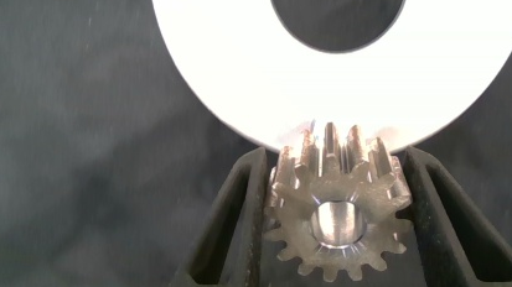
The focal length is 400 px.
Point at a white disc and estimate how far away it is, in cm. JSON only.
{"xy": [397, 87], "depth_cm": 15.5}
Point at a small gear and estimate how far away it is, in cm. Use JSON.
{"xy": [339, 192], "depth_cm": 10.3}
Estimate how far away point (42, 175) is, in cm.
19.7
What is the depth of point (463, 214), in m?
0.093
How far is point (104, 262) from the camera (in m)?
0.217
